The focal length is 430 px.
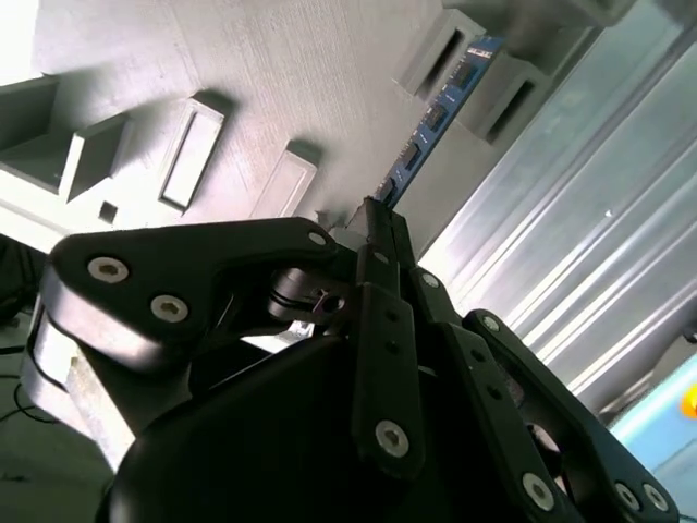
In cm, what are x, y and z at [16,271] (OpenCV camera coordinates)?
(-82.7, 3.4, 106.8)

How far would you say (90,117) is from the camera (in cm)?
20.2

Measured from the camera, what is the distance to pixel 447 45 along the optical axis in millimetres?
170

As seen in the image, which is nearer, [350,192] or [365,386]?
[365,386]

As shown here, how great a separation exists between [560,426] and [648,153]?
0.186 meters

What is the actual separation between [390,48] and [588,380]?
25.7cm

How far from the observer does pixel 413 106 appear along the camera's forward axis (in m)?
0.202

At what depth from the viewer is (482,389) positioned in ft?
0.279

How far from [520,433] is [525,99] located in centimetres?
14.6

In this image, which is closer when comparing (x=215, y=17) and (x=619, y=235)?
(x=215, y=17)

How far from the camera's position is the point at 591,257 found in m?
0.250

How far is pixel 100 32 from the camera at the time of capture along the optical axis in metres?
0.183

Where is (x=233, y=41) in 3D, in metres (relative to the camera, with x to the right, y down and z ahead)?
(-0.049, -0.094, 0.186)

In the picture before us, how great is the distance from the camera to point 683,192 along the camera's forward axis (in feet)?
0.759

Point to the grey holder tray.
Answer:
[286,181]

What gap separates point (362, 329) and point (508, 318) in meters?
0.211

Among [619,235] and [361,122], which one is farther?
[619,235]

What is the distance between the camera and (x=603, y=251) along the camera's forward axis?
0.815 ft
